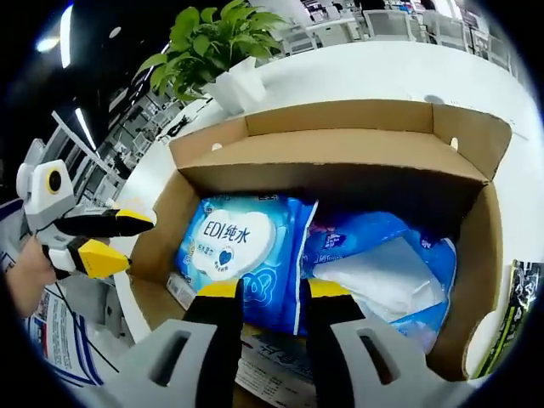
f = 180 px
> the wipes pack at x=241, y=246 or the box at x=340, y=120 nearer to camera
wipes pack
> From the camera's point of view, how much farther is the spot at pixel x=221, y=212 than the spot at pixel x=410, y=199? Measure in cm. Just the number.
11.1
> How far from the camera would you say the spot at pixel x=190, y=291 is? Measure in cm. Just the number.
16.7
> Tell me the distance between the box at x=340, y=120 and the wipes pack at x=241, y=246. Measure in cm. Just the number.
19.6
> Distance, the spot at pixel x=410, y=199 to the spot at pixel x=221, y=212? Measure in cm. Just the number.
17.6
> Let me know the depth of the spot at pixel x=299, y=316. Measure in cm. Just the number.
9.8
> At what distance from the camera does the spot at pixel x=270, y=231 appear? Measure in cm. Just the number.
13.9
